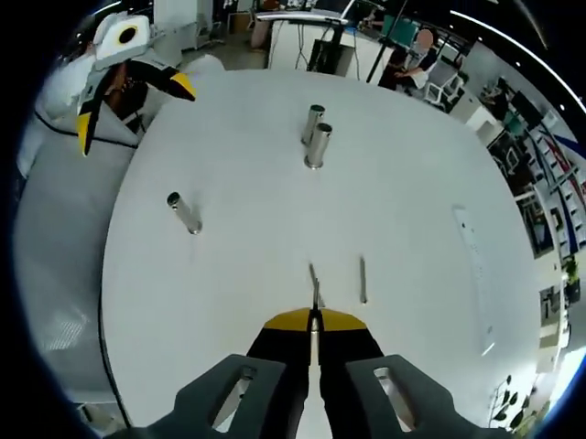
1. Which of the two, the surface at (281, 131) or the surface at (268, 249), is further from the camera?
The surface at (281, 131) is the more distant one.
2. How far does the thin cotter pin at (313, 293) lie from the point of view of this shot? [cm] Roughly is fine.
Maybe 19 centimeters.
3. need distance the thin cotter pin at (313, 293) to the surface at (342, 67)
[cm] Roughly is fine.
~219 centimeters
